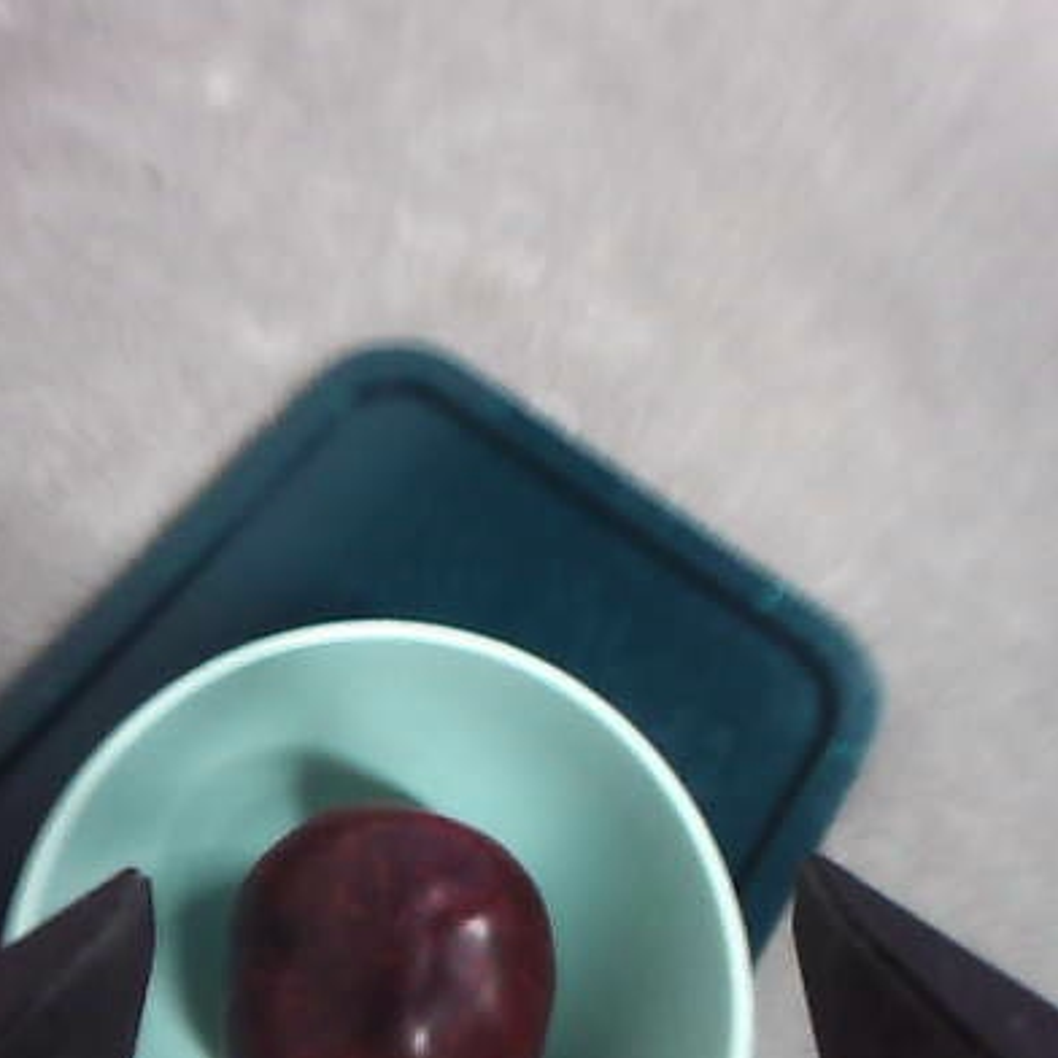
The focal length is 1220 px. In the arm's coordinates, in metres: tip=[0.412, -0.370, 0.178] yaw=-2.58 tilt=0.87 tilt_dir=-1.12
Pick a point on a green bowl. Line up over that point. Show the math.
Green bowl: at (354, 711)
Spot straight below the gripper: (424, 1040)
Error right in the image ≈ -0.014 m
Error up in the image ≈ 0.067 m
Image right, in the arm's axes = (cos(yaw), sin(yaw)) = (cos(-2.58), sin(-2.58)) = (-0.846, -0.533)
Image up, in the arm's axes = (-sin(yaw), cos(yaw)) = (0.533, -0.846)
Move = error right × image right + error up × image up = -0.014 × (-0.846, -0.533) + 0.067 × (0.533, -0.846) = (0.048, -0.049) m
Goal = tip + move = (0.412, -0.370) + (0.048, -0.049) = (0.460, -0.419) m
Length of the move = √(0.048² + (-0.049)²) = 0.069 m
Lined up already (within 0.02 m)? 0.069 ≥ 0.02, so no
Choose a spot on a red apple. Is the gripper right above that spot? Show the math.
Red apple: at (390, 932)
Spot straight below the gripper: (424, 1040)
Error right in the image ≈ -0.007 m
Error up in the image ≈ 0.016 m
Image right, in the arm's axes = (cos(yaw), sin(yaw)) = (cos(-2.58), sin(-2.58)) = (-0.846, -0.533)
Image up, in the arm's axes = (-sin(yaw), cos(yaw)) = (0.533, -0.846)
Move = error right × image right + error up × image up = -0.007 × (-0.846, -0.533) + 0.016 × (0.533, -0.846) = (0.014, -0.010) m
Goal = tip + move = (0.412, -0.370) + (0.014, -0.010) = (0.426, -0.380) m
Length of the move = √(0.014² + (-0.010)²) = 0.017 m
Lined up (within 0.02 m)? 0.017 < 0.02, so yes
